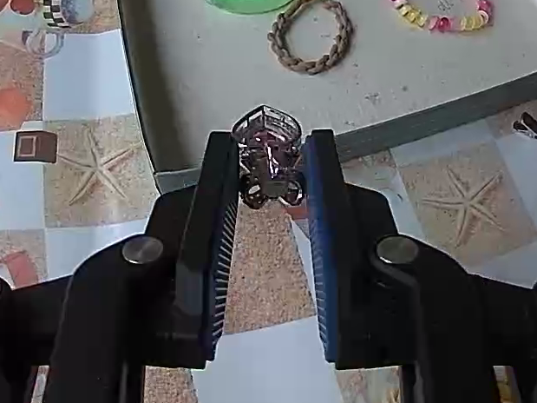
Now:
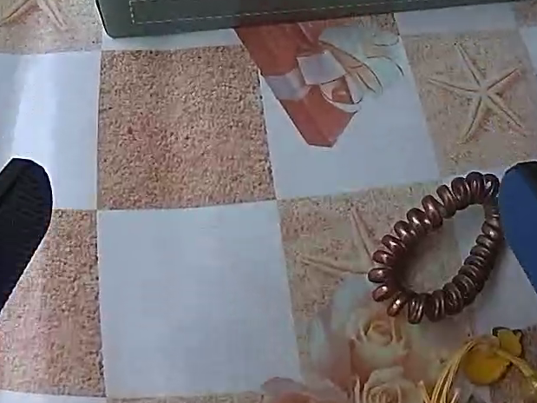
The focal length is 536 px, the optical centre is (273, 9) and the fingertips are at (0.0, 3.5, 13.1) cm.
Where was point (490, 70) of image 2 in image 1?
[472, 183]
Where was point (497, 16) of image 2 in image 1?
[475, 133]
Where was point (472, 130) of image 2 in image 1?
[461, 236]
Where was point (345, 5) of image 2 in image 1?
[351, 152]
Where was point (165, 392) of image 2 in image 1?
out of view
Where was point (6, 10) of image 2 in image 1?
[74, 189]
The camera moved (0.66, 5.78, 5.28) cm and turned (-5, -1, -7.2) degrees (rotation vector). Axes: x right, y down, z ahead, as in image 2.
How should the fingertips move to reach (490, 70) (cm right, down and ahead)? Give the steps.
In image 1: (472, 183)
Lens distortion: too large to triangulate
Depth by eye ≈ 22.3 cm
Right of the camera ≈ 9.6 cm
Down from the camera ≈ 2.7 cm
Offset = (right, down, depth) - fingertips = (9.6, 2.7, 22.3) - (0.0, 3.5, 13.1) = (9.6, -0.8, 9.2) cm
Between the fingers? no
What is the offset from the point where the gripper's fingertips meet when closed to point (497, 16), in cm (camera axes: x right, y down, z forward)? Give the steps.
In image 1: (475, 133)
Lens distortion: too large to triangulate
Depth by eye ≈ 24.3 cm
Right of the camera ≈ 10.8 cm
Down from the camera ≈ 0.3 cm
Offset = (right, down, depth) - fingertips = (10.8, 0.3, 24.3) - (0.0, 3.5, 13.1) = (10.8, -3.2, 11.2) cm
Between the fingers? no
